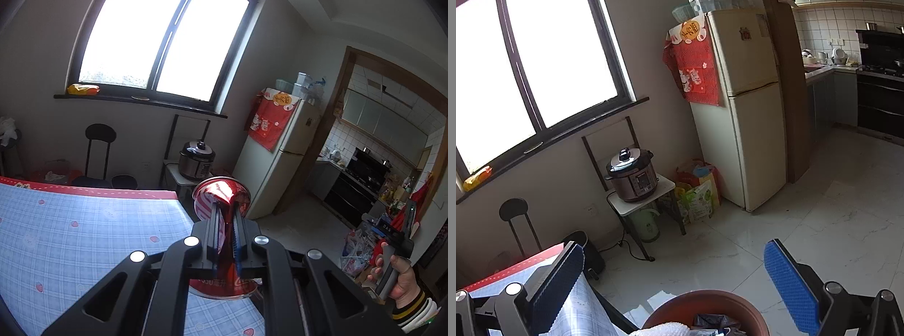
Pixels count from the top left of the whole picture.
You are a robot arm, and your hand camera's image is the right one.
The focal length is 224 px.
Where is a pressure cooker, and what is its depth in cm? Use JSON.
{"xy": [634, 176], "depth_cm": 123.3}
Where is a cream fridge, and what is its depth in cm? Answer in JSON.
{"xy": [743, 111], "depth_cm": 121.8}
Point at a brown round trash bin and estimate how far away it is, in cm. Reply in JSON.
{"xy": [761, 328], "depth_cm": 32.6}
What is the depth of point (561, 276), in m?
0.084
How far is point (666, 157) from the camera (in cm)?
177.3
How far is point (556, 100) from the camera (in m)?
1.353
